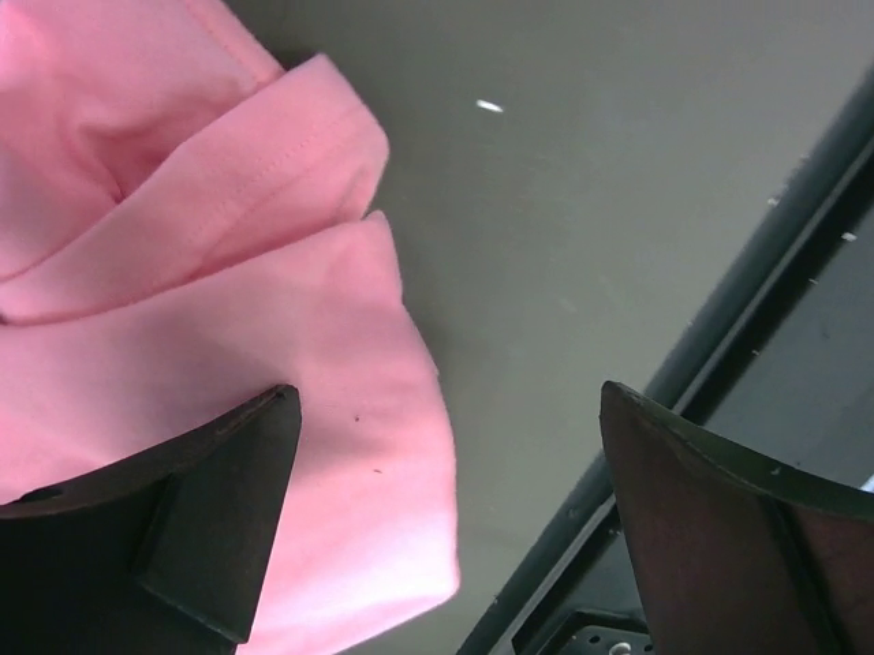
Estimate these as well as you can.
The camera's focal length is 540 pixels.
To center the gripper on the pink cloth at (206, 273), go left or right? Left!
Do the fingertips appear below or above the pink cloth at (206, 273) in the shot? The fingertips appear below the pink cloth at (206, 273) in the shot.
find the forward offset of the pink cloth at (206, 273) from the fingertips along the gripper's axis Roughly 20 millimetres ahead of the tips.
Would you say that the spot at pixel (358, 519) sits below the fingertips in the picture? Yes.
